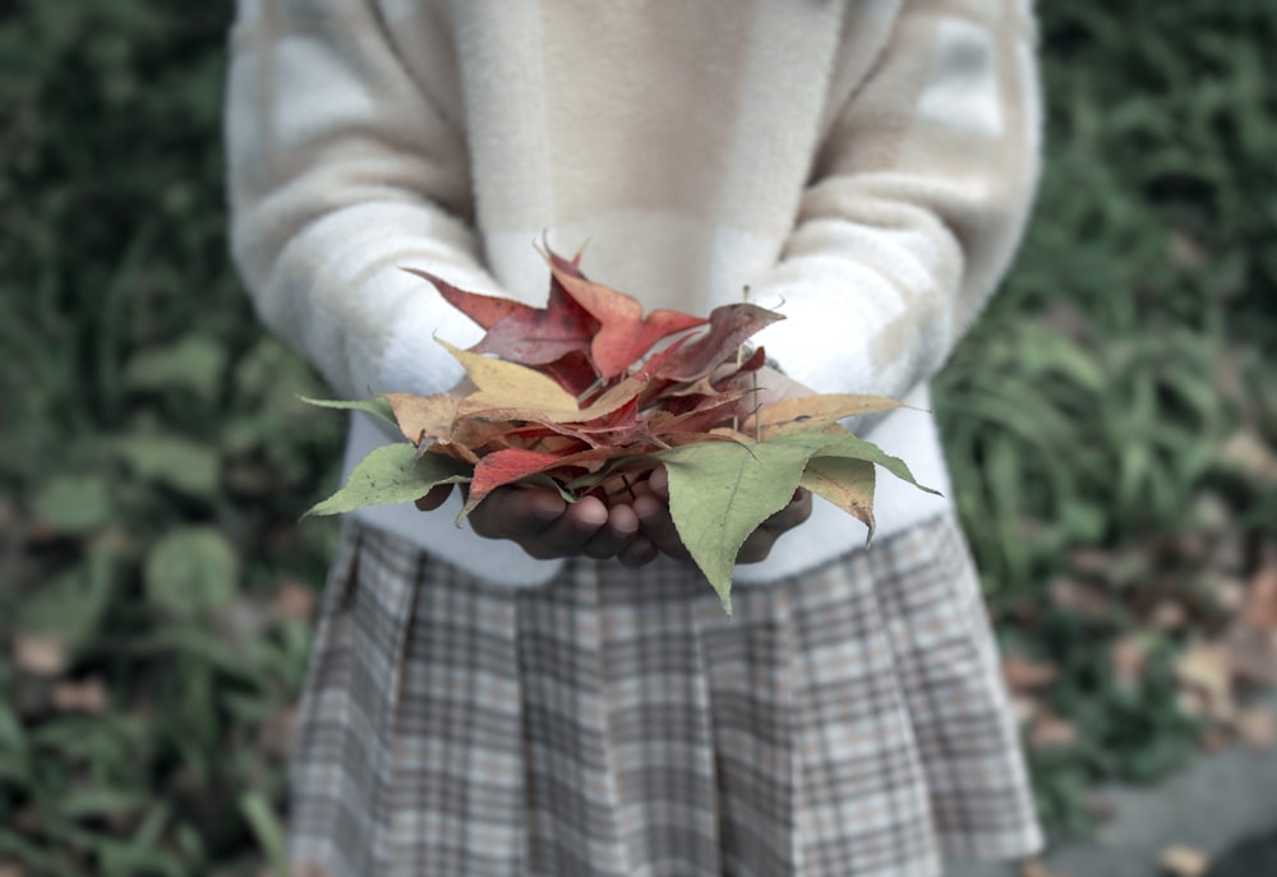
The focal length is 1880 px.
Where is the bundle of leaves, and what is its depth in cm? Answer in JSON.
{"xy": [619, 415], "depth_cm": 82.3}
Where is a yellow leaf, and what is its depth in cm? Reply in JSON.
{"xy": [815, 411], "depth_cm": 84.0}
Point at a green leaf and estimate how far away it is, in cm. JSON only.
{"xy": [763, 488], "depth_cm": 78.4}
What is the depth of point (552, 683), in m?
1.033
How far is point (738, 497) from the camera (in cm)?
78.3
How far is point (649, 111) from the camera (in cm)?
100.4
